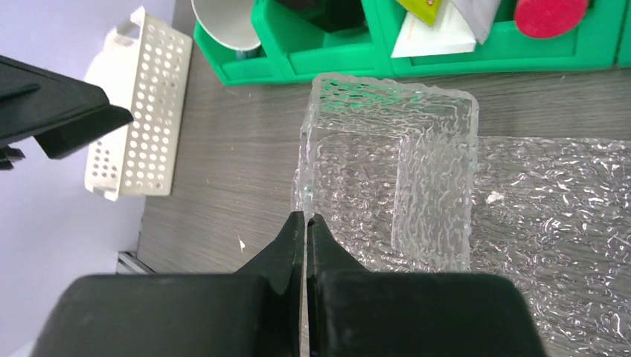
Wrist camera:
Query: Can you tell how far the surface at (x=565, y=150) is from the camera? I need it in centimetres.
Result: About 18.9 cm.
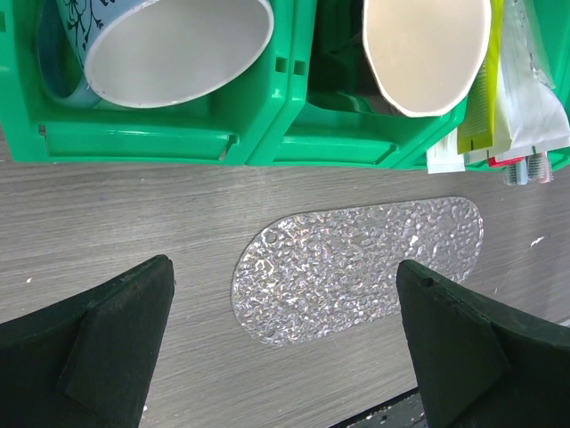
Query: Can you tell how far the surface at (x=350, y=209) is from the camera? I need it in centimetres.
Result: About 33.0 cm.
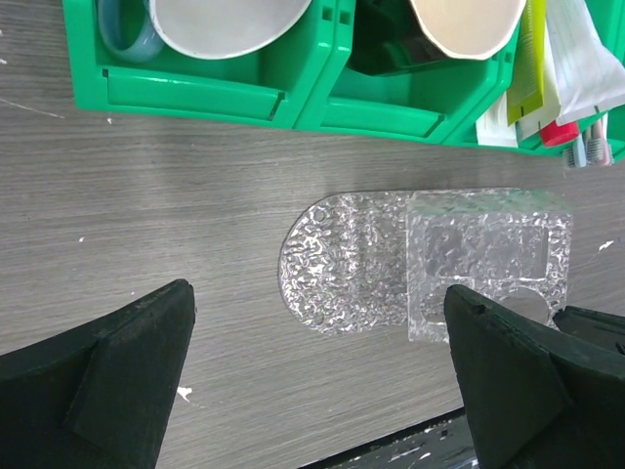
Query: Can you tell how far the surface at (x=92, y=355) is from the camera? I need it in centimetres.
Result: About 8.4 cm.
